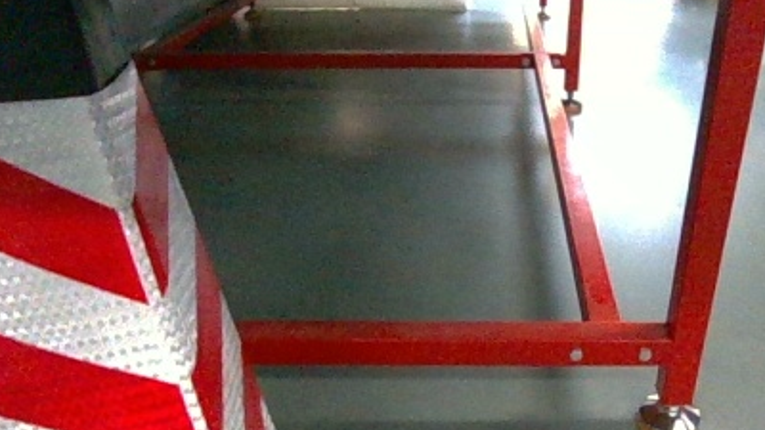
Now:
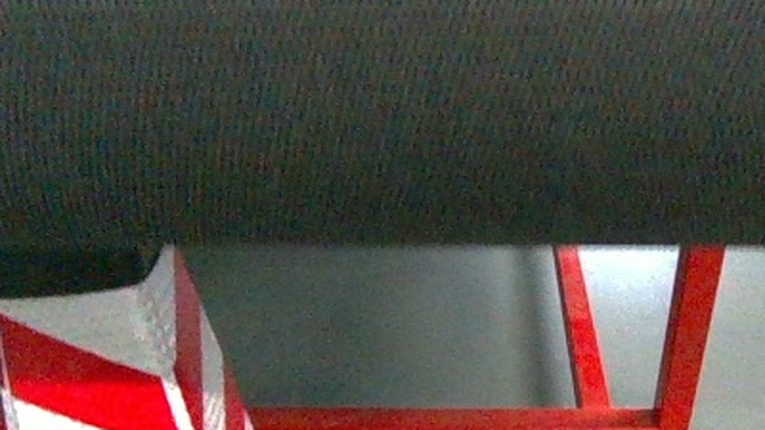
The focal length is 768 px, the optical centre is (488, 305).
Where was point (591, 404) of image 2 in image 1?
[599, 317]
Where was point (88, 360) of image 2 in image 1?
[35, 186]
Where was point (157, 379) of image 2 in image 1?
[114, 213]
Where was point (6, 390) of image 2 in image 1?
out of view
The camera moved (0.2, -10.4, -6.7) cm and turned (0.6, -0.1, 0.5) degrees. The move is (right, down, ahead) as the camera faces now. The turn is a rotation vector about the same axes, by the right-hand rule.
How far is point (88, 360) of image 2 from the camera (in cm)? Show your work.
In image 1: (35, 186)
Lens distortion: small
Without the rotation = (35, 186) rotated by (-0.6, 0.1, -0.5) degrees = (37, 198)
Shift in y = 198 - 360 = -162 px
Pixels from centre = 198 - 305 = -107 px
Depth = (focal length * move down - pixels from centre * move ahead) / shift = (768 * (-10.4) - (-107) * (-6.7)) / (-162) = (-7987.2 - 716.9) / (-162) = -8704.1 / (-162) = 53.7 cm
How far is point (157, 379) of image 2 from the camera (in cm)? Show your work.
In image 1: (114, 213)
Lens distortion: small
Without the rotation = (114, 213) rotated by (-0.6, 0.1, -0.5) degrees = (115, 224)
Shift in y = 224 - 379 = -155 px
Pixels from centre = 224 - 305 = -81 px
Depth = (focal length * move down - pixels from centre * move ahead) / shift = (768 * (-10.4) - (-81) * (-6.7)) / (-155) = (-7987.2 - 542.7) / (-155) = -8529.9 / (-155) = 55.0 cm
